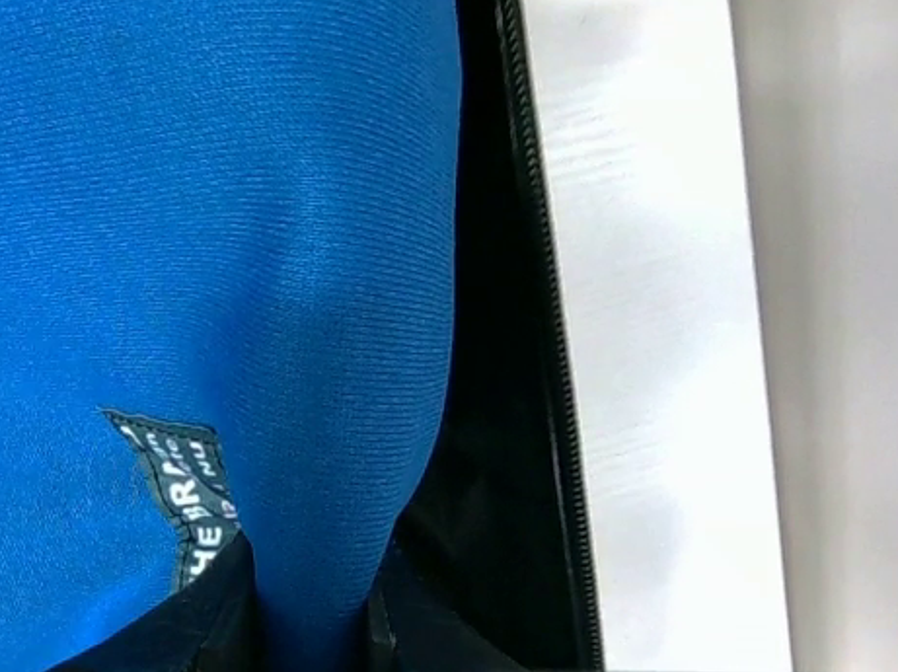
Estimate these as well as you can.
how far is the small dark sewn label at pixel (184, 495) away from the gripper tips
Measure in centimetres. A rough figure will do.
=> 3
